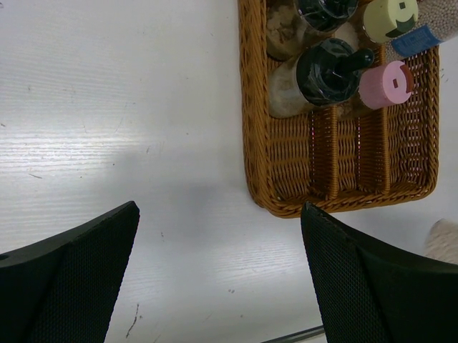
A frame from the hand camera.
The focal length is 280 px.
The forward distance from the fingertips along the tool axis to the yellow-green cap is 23.6 centimeters.
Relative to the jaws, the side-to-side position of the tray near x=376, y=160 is 20.9 centimeters to the right.
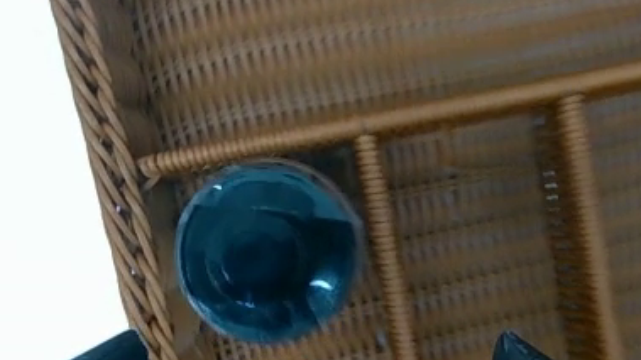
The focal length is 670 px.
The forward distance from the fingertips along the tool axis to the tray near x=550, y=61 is 19.0 centimeters.
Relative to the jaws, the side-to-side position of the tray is 10.2 centimeters to the right.
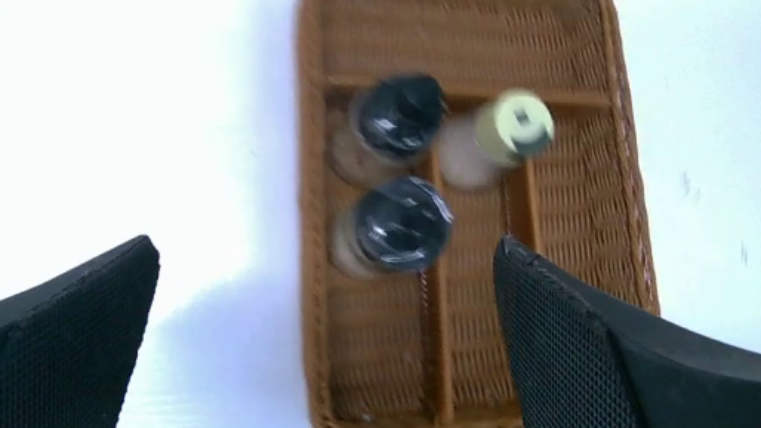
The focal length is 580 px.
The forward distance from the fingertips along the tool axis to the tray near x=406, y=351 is 11.0 centimeters.
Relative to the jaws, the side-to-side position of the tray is 5.5 centimeters to the right.
